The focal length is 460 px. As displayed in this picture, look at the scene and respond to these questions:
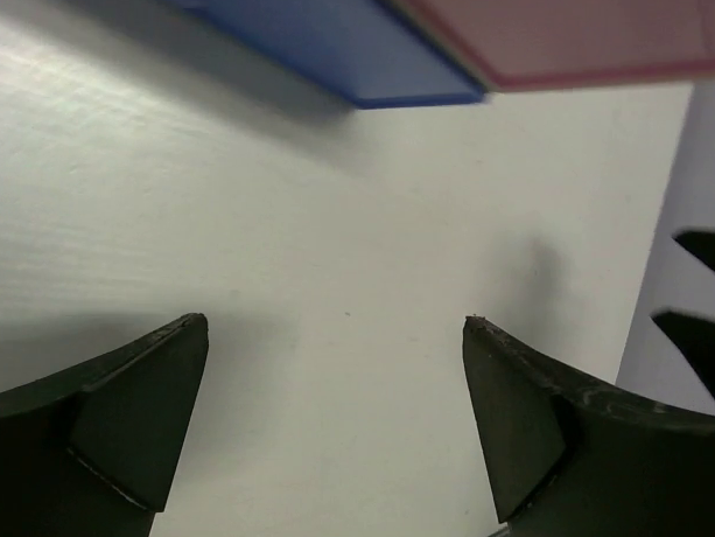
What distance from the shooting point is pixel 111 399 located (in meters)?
0.090

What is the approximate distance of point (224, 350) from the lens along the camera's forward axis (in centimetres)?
21.6

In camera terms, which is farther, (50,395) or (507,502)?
(507,502)

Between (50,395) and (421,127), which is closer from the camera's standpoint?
(50,395)

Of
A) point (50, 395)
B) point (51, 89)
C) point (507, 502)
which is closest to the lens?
point (50, 395)

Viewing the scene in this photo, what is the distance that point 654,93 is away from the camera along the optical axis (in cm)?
58.5

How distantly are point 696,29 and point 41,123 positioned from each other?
0.196m

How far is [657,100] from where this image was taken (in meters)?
0.597

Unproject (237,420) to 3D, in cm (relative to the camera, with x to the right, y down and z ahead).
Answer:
(-6.1, 7.7, 22.9)

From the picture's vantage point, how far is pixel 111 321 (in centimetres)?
17.8

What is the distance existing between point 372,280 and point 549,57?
15.9 cm

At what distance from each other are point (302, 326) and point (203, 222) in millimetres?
81

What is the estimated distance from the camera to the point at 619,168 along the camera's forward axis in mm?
545

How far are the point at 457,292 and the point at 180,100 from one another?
0.238m

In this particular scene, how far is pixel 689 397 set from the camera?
26.48 inches

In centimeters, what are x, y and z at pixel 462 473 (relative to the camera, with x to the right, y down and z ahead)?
(9.5, 18.5, 41.1)

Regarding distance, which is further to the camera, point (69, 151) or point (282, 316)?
point (282, 316)

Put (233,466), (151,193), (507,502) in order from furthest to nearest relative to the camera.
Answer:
(233,466) > (151,193) > (507,502)

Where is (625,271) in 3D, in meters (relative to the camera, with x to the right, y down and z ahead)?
(0.373, 0.004, 0.639)

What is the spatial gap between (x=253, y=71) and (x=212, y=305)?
10.5cm

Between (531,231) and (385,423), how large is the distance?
0.219 metres

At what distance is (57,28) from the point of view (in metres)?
0.149

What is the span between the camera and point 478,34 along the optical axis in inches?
5.71
